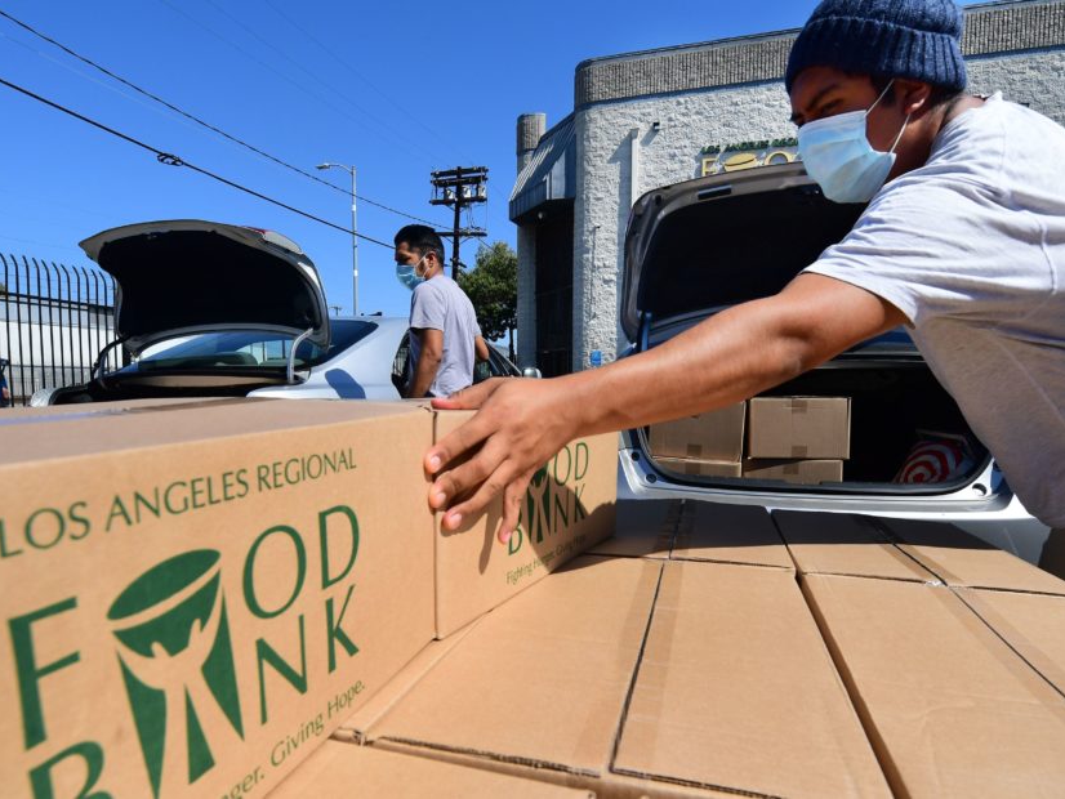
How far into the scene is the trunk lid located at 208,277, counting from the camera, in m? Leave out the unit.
3.844
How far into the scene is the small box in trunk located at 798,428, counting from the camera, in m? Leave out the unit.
2.865
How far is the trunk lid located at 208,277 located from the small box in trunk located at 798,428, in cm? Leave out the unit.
277.6
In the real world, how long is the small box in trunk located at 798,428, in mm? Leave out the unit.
355
